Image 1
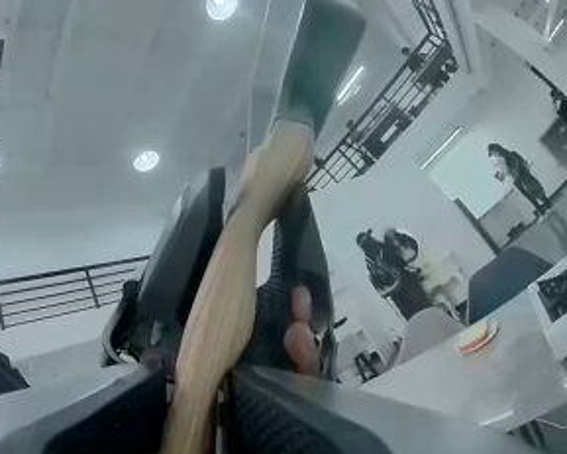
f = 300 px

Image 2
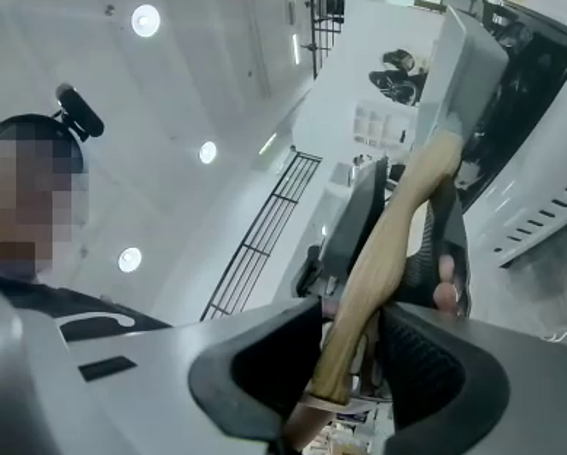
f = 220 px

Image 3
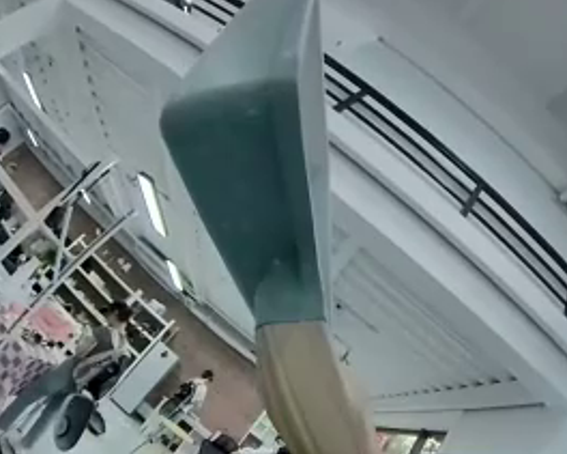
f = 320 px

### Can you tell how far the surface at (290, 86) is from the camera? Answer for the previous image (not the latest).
About 6.4 m from the camera.

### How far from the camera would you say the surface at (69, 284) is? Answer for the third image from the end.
Somewhere near 3.6 m.

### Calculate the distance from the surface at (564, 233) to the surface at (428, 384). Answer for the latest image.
Looks like 2.2 m.

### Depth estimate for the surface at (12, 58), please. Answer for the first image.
The surface at (12, 58) sits about 2.5 m away.

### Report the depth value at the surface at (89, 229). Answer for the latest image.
About 6.1 m.

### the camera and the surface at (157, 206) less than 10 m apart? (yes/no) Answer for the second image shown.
yes

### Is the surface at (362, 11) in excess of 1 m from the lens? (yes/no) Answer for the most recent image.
yes

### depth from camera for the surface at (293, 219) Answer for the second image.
4.8 m, roughly.

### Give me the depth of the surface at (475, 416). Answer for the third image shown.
I'd say 2.2 m.

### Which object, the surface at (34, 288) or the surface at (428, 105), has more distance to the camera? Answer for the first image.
The surface at (428, 105) is farther.

